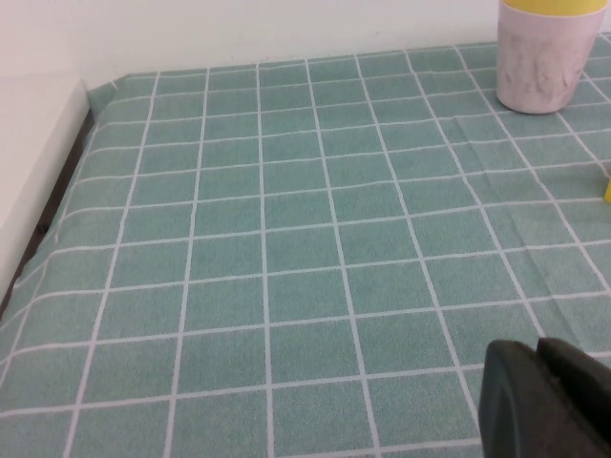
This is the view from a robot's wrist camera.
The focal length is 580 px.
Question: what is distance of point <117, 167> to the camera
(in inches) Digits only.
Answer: 18.6

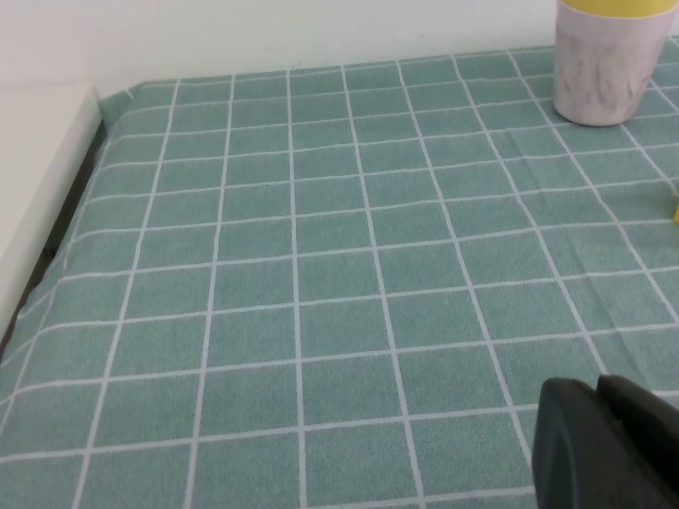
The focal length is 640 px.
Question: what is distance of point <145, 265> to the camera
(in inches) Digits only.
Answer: 15.8

